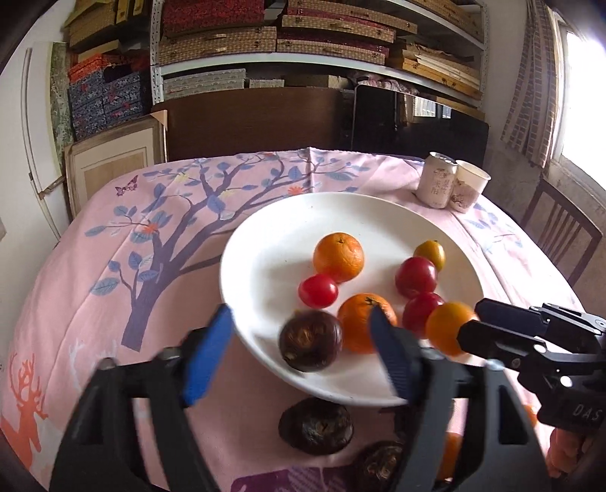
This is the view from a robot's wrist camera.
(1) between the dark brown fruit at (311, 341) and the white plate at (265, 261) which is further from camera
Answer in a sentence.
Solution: The white plate is more distant.
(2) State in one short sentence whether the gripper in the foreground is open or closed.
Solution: The gripper is open.
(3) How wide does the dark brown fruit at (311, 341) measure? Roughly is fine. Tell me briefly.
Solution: Something like 4 centimeters.
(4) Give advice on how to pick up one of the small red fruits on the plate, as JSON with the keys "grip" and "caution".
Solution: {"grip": "close the jaws gently around its sides", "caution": "avoid squeezing hard, as it may bruise or burst"}
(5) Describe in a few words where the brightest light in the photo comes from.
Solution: Window on the right
